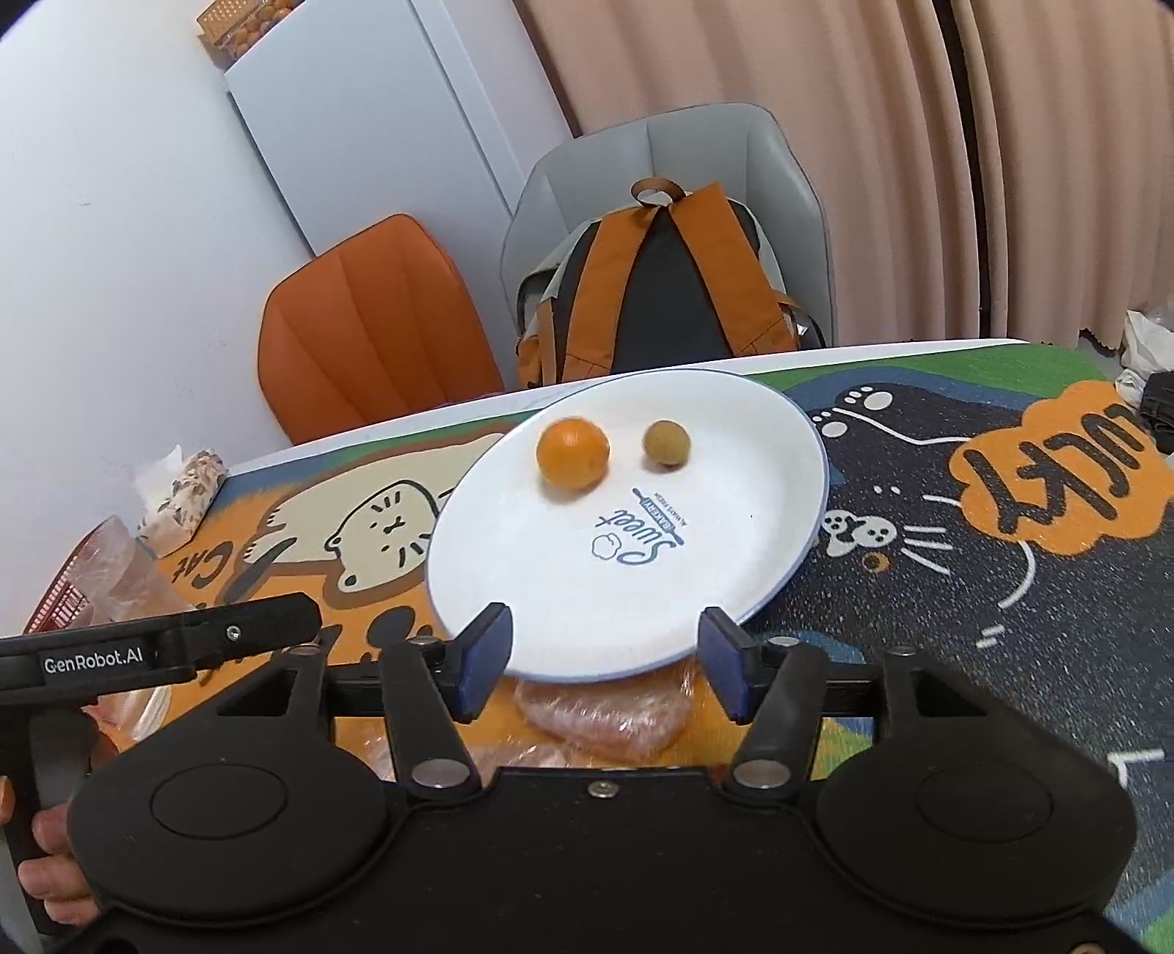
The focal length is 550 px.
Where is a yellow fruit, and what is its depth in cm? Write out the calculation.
Location: (572, 448)
Edge pixels: (536, 454), (609, 454)
Apparent size = 609 - 536 = 73 px
True size ≈ 4.2 cm
Distance = focal length × true size / apparent size = 550 × 4.2 / 73 = 31.6 cm
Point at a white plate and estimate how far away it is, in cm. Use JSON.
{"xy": [605, 591], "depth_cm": 26.7}
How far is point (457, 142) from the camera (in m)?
0.847
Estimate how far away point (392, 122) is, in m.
0.824
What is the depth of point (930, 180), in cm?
102.0
